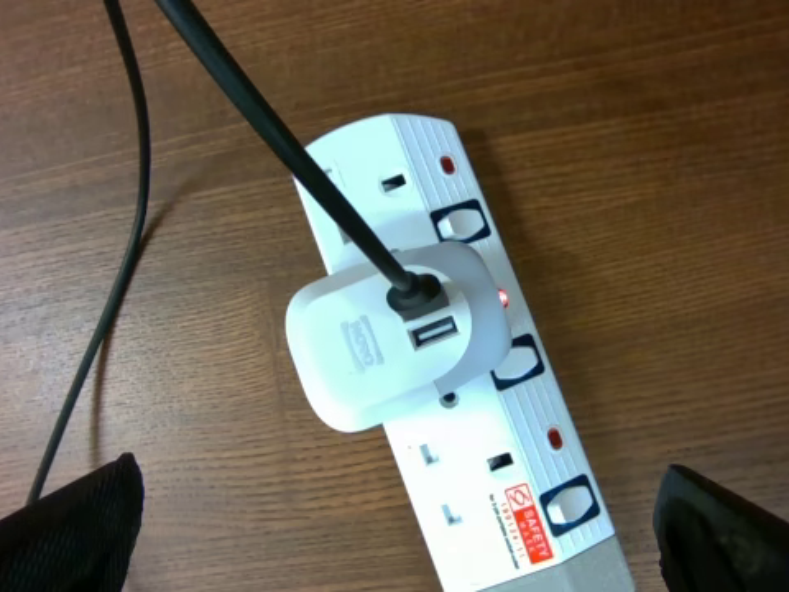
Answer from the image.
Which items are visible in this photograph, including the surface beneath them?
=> Power strip, USB adapter, black cable, wooden surface, gripper fingers
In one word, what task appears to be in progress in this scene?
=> Plugging
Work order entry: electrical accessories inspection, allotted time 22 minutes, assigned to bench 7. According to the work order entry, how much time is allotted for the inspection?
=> The allotted time for the inspection is 22 minutes.
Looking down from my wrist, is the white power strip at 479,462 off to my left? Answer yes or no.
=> no
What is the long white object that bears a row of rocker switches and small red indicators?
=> A power strip
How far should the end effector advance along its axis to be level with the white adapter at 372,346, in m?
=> about 0.069m
